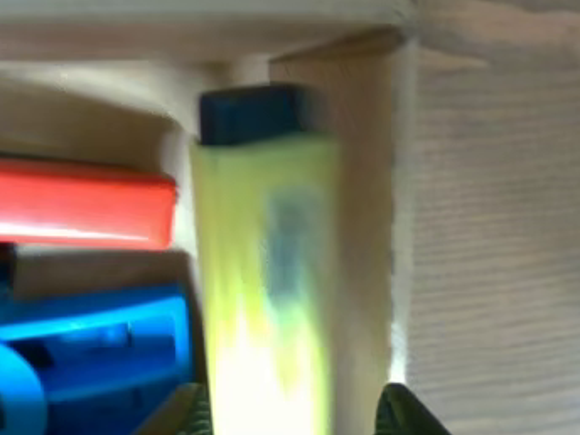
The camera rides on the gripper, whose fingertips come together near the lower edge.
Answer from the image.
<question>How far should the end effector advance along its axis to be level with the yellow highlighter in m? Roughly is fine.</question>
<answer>About 0.05 meters</answer>
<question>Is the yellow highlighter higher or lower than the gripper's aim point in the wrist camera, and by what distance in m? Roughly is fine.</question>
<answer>0.03 meters up</answer>
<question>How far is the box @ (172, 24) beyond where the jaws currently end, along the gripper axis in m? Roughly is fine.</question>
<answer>About 0.02 meters</answer>
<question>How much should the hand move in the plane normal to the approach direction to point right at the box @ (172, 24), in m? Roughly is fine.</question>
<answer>0.02 meters left, then 0.06 meters up</answer>
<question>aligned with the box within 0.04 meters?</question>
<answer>No</answer>
